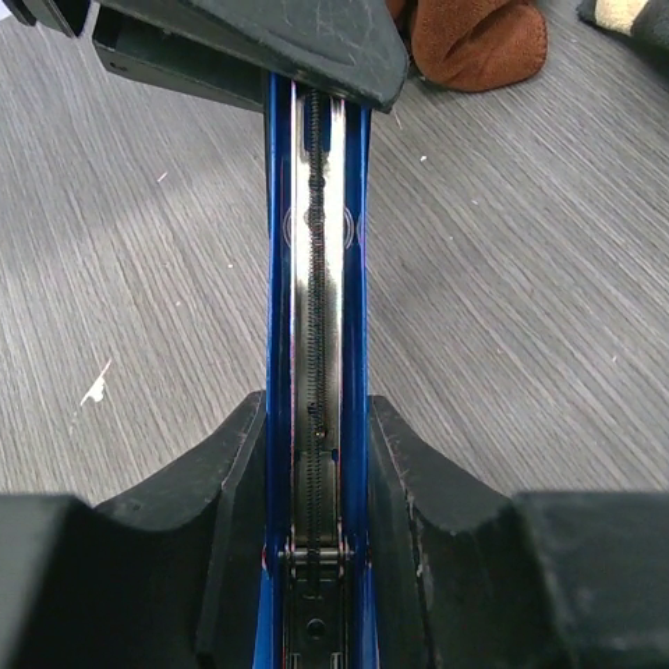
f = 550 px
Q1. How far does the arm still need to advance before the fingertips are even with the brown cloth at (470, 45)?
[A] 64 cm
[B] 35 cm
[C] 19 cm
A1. [C]

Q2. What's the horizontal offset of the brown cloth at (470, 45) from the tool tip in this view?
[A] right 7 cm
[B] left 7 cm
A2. [A]

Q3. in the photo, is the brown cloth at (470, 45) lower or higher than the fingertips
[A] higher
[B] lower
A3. [A]

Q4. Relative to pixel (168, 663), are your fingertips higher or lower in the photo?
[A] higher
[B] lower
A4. [A]

